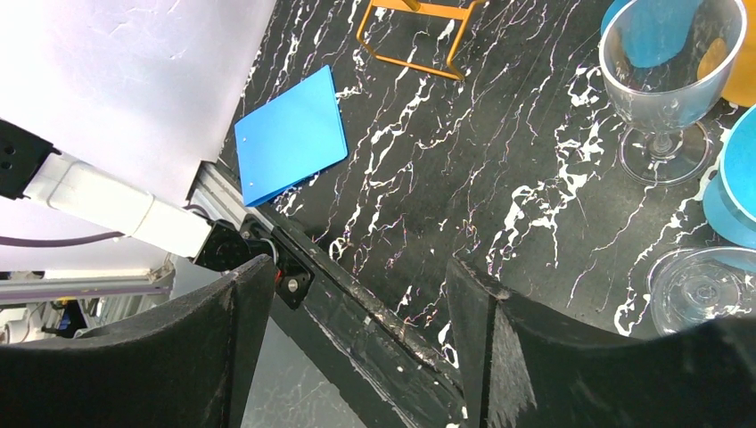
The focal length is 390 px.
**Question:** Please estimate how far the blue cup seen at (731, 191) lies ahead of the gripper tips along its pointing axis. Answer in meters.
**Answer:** 0.048

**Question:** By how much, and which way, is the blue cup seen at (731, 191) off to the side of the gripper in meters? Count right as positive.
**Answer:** 0.184

